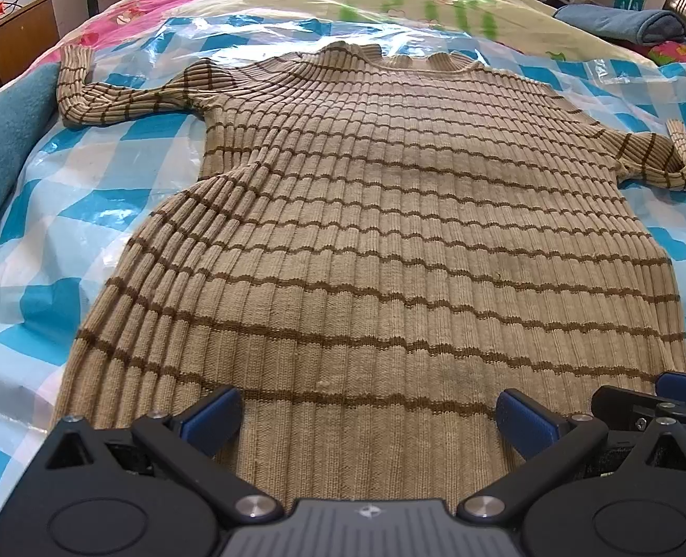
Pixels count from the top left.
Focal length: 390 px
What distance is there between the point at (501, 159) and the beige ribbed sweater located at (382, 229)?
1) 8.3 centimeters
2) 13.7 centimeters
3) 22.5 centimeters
2
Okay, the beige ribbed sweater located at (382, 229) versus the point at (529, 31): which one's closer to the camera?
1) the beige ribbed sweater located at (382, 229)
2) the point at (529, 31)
1
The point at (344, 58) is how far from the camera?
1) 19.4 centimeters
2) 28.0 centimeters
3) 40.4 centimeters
3
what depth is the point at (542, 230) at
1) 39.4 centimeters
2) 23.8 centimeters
2
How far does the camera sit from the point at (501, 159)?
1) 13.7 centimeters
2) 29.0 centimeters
2
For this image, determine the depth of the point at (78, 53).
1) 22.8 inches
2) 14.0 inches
2
